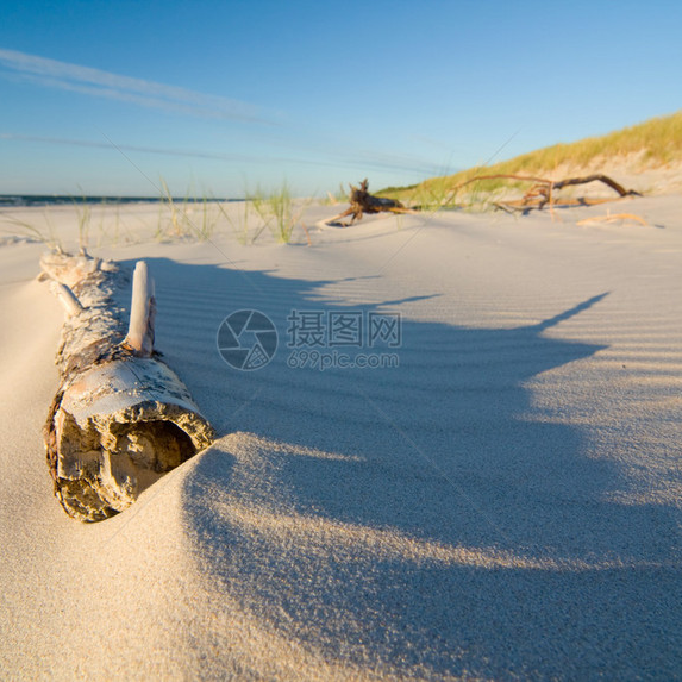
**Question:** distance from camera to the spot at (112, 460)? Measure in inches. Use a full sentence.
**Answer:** The spot at (112, 460) lies at roughly 35.2 inches from the camera.

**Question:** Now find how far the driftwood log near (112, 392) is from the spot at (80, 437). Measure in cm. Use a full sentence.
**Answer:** The straight-line distance between the spot at (80, 437) and the driftwood log near (112, 392) is 10.4 centimeters.

